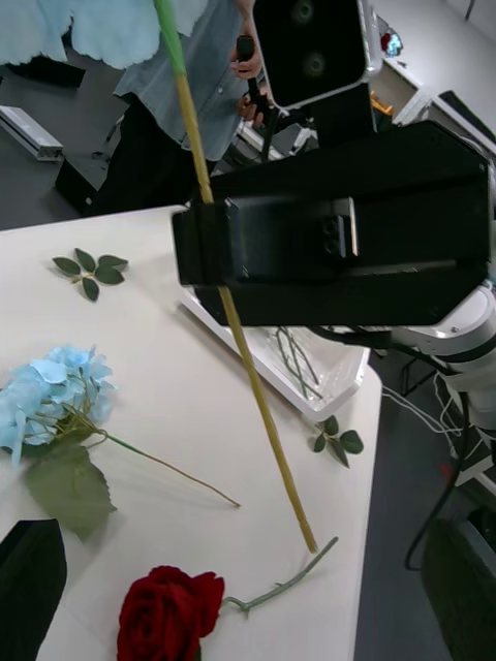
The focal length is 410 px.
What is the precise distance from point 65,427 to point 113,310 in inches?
10.22

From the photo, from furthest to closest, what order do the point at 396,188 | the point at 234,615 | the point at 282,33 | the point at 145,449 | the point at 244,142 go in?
the point at 244,142
the point at 145,449
the point at 234,615
the point at 282,33
the point at 396,188

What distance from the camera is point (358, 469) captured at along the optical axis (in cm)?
73.2

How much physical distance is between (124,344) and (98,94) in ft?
13.193

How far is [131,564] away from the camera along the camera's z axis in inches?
15.43

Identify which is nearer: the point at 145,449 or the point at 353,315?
the point at 353,315

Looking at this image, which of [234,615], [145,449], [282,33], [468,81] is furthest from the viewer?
[468,81]

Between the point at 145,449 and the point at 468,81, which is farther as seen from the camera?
the point at 468,81

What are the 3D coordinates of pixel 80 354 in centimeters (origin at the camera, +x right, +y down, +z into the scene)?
(-18.0, 2.6, 44.0)

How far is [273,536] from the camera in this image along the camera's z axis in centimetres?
51.6

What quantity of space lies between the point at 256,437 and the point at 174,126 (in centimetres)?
100.3

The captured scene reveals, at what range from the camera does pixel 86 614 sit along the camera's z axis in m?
0.343

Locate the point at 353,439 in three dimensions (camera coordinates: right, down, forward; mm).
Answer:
(207, 208, 774)

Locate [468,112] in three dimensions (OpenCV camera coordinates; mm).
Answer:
(2574, -2532, 4630)

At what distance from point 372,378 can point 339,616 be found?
65.3cm

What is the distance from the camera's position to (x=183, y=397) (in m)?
0.595

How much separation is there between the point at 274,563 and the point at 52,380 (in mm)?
339

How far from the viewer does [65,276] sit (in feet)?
2.050

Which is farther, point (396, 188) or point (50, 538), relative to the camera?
point (396, 188)

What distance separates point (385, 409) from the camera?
2785mm

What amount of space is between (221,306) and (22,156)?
8.492 ft

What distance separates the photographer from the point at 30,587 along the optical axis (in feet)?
0.283

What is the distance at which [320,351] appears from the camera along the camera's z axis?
92.9 centimetres
